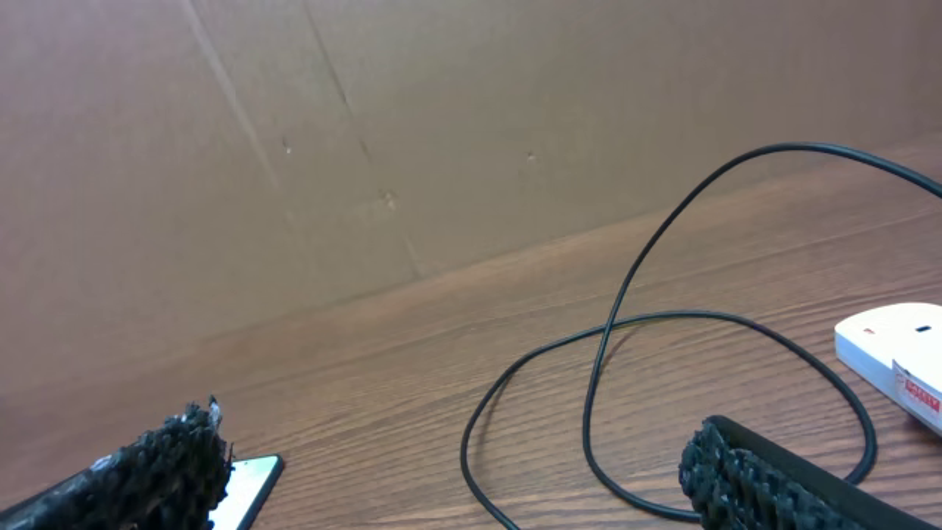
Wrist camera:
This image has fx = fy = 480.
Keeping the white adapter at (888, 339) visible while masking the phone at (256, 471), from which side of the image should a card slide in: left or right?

Left

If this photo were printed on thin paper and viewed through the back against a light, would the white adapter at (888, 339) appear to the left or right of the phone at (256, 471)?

Left

